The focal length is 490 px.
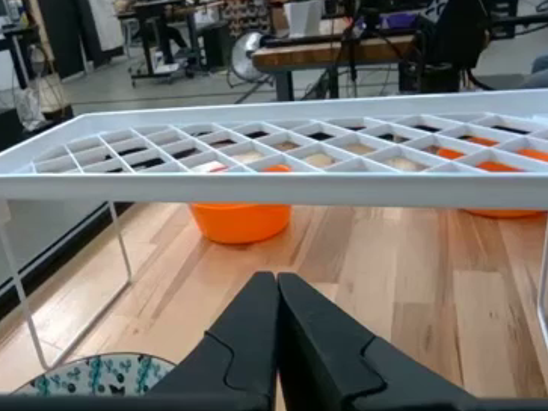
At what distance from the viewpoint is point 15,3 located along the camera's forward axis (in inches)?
118.11

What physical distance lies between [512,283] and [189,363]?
358 mm

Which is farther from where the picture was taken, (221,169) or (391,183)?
(221,169)

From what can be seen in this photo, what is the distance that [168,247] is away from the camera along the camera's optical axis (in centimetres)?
46.6

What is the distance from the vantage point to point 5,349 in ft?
1.150

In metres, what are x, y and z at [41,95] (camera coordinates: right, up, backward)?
(-1.602, 0.754, -3.255)

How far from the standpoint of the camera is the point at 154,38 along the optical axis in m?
3.944

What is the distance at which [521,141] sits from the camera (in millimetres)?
228

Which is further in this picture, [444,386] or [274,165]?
[274,165]

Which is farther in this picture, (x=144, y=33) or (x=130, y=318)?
(x=144, y=33)

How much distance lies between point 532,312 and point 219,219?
0.257 meters

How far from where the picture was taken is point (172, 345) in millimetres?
341

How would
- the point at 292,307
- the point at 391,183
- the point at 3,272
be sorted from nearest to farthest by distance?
the point at 292,307, the point at 391,183, the point at 3,272

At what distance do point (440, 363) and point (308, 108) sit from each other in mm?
178

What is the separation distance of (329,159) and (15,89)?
3435 millimetres

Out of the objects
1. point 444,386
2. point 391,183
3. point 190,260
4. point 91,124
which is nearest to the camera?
point 444,386

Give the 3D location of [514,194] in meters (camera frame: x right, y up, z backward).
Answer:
(0.087, 0.004, -0.185)

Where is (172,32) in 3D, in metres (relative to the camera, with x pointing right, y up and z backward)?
(-0.819, 1.389, -3.898)

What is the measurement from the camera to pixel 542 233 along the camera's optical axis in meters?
0.422

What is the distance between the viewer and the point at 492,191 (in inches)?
7.31

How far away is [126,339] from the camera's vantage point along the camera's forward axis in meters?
0.350

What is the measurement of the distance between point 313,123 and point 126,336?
0.206 m

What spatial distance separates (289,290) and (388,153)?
0.499 ft
